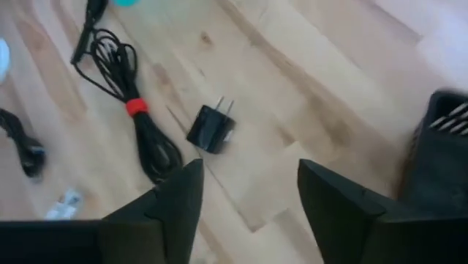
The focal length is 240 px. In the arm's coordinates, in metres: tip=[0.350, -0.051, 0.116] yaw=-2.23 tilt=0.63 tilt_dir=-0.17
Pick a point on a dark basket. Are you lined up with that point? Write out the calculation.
Dark basket: at (442, 147)
Spot straight below the gripper: (285, 175)
Error right in the picture ≈ 0.125 m
Error up in the picture ≈ 0.023 m
Picture right, in the arm's axes = (cos(yaw), sin(yaw)) = (cos(-2.23), sin(-2.23)) = (-0.612, -0.790)
Picture up, in the arm's axes = (-sin(yaw), cos(yaw)) = (0.790, -0.612)
Move = error right × picture right + error up × picture up = 0.125 × (-0.612, -0.790) + 0.023 × (0.790, -0.612) = (-0.058, -0.113) m
Goal = tip + move = (0.350, -0.051) + (-0.058, -0.113) = (0.292, -0.164) m
Distance to move = √((-0.058)² + (-0.113)²) = 0.127 m
Lined up (within 0.02 m)? 0.127 ≥ 0.02, so no
